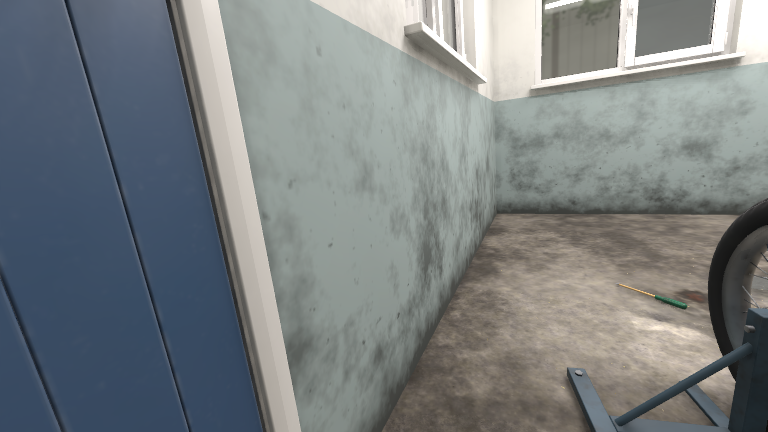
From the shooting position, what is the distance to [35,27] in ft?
0.897

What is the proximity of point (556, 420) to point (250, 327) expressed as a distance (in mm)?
863

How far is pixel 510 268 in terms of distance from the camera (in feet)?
6.008

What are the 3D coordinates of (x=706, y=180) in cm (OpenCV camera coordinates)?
(242.8, -26.7, 237.4)

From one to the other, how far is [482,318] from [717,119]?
2.452 metres

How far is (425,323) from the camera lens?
1.202 meters

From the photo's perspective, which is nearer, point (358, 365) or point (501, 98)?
point (358, 365)

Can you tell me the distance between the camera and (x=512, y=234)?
243.0 centimetres

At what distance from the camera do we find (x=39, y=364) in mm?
278

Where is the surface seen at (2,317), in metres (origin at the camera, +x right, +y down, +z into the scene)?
(-0.312, 0.083, 0.258)

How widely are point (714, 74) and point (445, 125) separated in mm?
2275

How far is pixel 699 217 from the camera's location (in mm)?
2374

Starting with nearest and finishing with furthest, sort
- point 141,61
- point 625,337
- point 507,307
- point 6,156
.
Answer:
1. point 6,156
2. point 141,61
3. point 625,337
4. point 507,307

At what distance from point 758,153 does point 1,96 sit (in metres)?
3.560

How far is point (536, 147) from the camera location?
2.813 m

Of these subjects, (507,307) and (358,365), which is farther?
(507,307)

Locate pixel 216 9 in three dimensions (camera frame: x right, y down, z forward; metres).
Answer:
(-0.216, -0.267, 0.407)

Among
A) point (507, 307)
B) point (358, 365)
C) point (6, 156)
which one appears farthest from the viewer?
point (507, 307)

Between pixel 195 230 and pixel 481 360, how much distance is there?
1042 millimetres

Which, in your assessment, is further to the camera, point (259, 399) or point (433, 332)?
point (433, 332)

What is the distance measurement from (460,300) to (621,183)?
2.037 meters

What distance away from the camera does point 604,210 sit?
2.704m

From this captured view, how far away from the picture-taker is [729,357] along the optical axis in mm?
694
